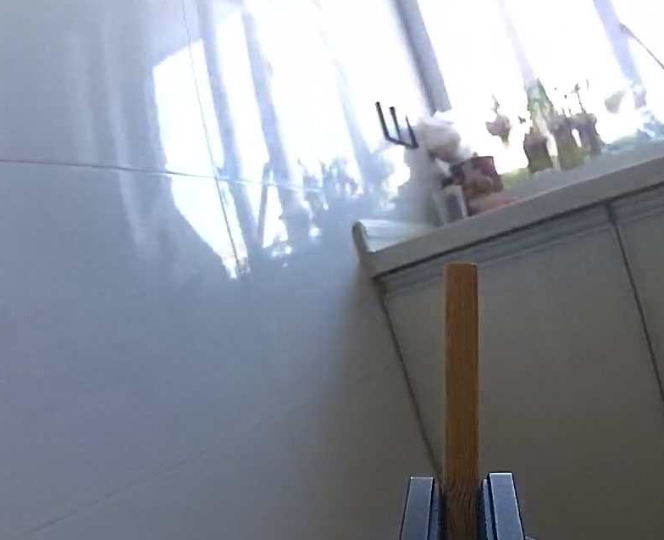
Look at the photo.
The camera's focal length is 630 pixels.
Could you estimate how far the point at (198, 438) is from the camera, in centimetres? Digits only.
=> 60.1
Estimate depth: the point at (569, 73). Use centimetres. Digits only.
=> 146.2
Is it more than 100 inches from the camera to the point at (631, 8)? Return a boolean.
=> false
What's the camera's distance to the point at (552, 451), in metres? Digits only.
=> 0.918
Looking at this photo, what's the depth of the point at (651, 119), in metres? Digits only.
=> 1.326
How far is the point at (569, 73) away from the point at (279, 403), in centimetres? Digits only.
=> 117.7
